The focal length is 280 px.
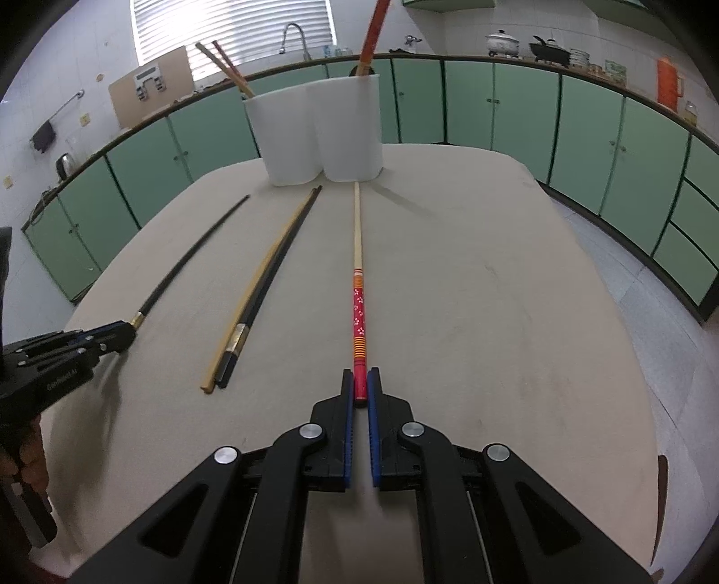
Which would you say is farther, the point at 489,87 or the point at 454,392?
the point at 489,87

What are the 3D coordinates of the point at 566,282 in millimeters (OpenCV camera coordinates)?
(142, -16, 151)

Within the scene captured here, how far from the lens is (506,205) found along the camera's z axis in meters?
0.22

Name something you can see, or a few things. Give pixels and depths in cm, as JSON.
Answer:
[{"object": "holder", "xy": [324, 130], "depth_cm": 24.9}, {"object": "plain wooden chopstick", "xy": [256, 288], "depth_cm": 18.1}]

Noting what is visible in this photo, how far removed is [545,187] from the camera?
1231 mm

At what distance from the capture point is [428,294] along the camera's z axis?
0.16 meters

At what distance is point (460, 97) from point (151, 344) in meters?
2.13

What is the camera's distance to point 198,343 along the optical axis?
0.16 meters

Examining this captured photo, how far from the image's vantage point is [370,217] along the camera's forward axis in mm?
230

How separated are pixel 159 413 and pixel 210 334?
2.48 inches

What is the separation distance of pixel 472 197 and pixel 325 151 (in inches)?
6.49

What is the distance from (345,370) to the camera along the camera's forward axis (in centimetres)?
12.8

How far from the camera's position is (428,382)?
0.405ft

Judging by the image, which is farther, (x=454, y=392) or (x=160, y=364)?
(x=160, y=364)

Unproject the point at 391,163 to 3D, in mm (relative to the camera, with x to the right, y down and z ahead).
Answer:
(41, -185, 322)

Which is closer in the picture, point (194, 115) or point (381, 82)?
point (194, 115)

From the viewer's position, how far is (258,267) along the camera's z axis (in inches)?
8.01

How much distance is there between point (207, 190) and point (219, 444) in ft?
1.36
